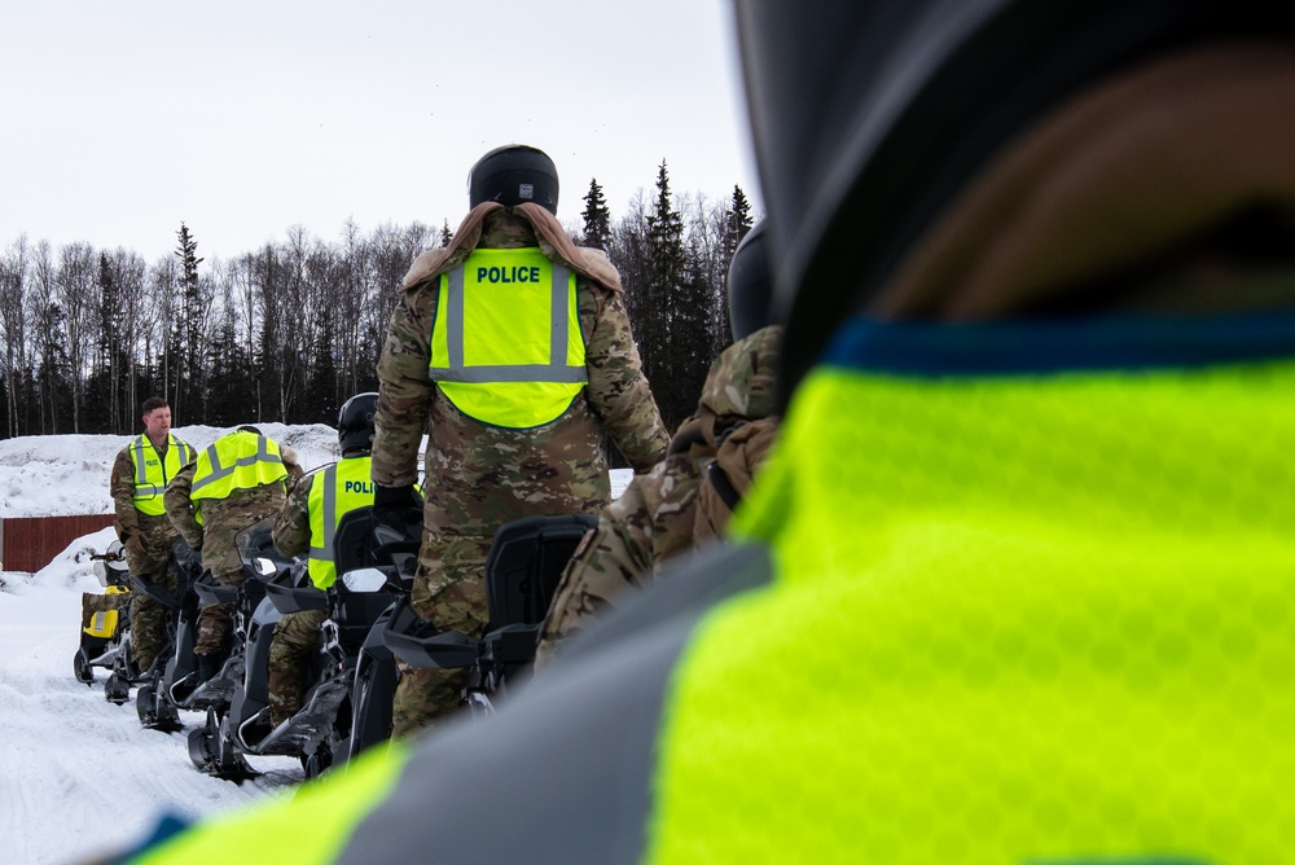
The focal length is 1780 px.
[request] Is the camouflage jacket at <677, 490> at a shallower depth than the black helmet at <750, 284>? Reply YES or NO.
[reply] YES
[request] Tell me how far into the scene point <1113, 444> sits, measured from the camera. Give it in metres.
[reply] 2.23
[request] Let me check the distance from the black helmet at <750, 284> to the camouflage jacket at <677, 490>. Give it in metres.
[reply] 0.79
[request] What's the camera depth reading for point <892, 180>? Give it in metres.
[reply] 2.28
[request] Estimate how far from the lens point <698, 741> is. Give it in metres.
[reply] 2.24
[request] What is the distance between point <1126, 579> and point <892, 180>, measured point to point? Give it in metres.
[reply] 0.58
